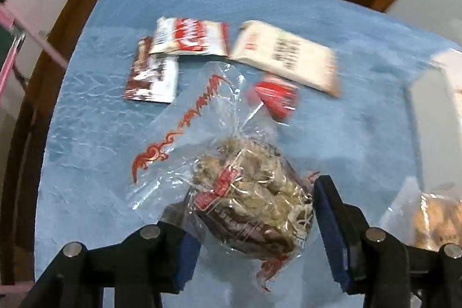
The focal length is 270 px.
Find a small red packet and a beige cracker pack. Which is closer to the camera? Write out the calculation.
Small red packet: pixel (276, 97), depth ≈ 25.7 cm
Beige cracker pack: pixel (287, 58), depth ≈ 28.9 cm
Compare the depths: 25.7 < 28.9
Closer: small red packet
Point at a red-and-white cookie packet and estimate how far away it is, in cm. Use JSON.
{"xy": [192, 38], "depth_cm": 26.5}
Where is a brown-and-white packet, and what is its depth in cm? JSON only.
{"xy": [151, 79], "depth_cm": 25.4}
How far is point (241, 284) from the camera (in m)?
0.209
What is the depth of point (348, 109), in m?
0.302
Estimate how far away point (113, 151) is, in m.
0.228
